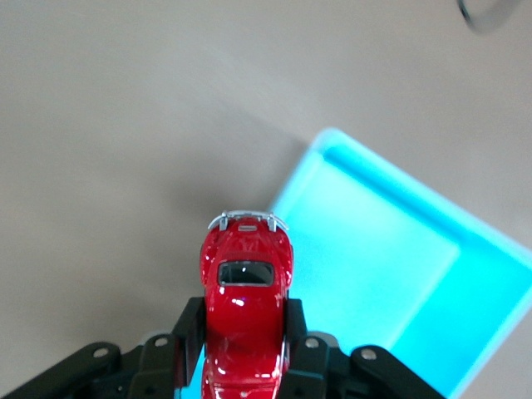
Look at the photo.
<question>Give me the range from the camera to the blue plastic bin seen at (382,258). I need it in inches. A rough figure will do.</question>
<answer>About 15 inches.</answer>
